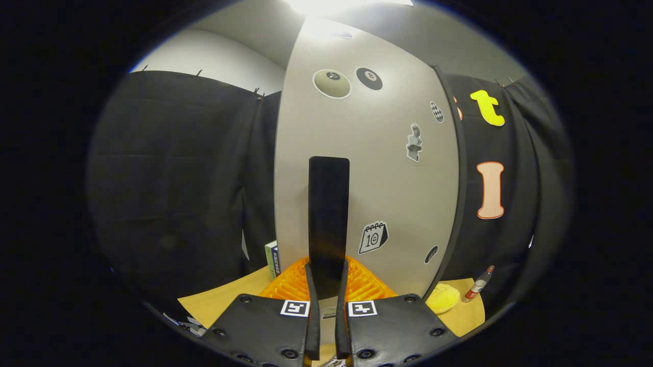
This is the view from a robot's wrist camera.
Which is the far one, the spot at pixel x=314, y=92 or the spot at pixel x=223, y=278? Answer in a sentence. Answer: The more distant is the spot at pixel x=223, y=278.
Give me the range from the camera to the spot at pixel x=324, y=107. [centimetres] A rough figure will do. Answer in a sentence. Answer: It's about 15 cm away.
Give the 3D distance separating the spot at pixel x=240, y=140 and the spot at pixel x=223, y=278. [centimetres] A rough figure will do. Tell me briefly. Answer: ~101 cm
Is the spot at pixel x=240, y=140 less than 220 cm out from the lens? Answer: Yes
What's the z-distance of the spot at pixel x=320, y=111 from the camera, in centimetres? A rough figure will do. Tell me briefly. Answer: 15 cm from the camera.
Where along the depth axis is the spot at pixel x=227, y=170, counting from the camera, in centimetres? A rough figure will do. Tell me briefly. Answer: Roughly 84 cm from the viewpoint.
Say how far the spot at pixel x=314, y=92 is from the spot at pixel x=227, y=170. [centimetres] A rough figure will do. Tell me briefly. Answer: Around 91 cm, point to point.
